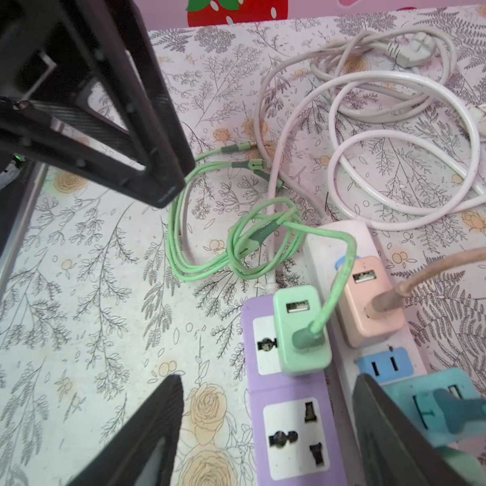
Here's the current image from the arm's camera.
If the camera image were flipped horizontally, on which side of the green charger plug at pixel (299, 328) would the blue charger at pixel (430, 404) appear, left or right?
left
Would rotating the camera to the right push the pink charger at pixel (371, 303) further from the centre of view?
no
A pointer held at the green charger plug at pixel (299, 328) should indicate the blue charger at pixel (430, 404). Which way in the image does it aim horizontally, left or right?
right
